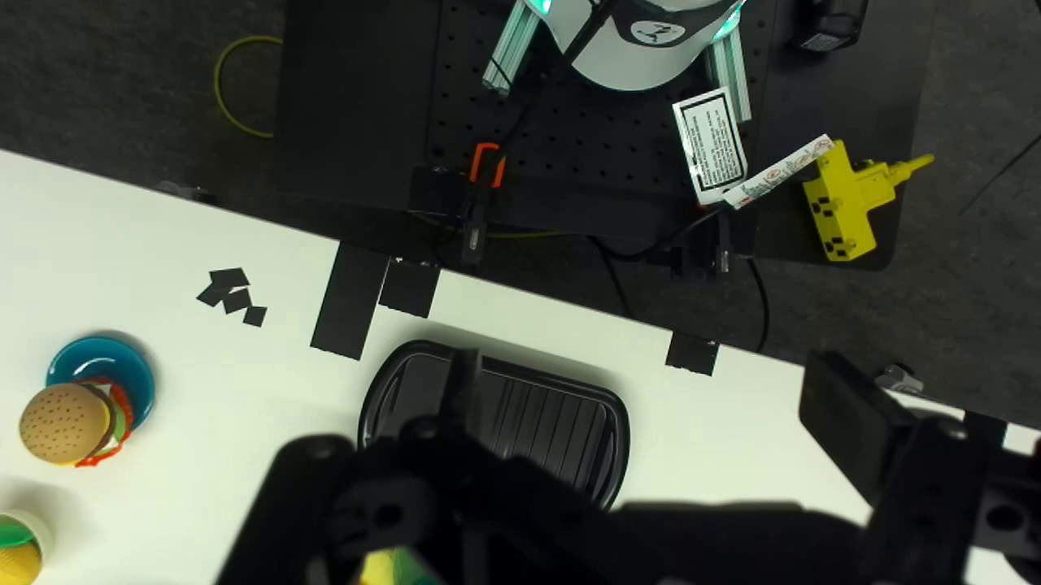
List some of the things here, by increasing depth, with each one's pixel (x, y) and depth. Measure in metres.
white label card: [765, 180]; 0.506 m
toy hamburger: [88, 422]; 0.514 m
white label card: [707, 128]; 0.536 m
yellow green object: [840, 200]; 0.542 m
white cup: [44, 540]; 0.552 m
blue plate: [115, 360]; 0.565 m
black tape piece: [213, 294]; 0.574 m
black tape piece: [232, 278]; 0.574 m
black tape piece: [241, 299]; 0.576 m
black tape piece: [357, 275]; 0.581 m
black tape piece: [408, 287]; 0.585 m
black tape piece: [695, 354]; 0.608 m

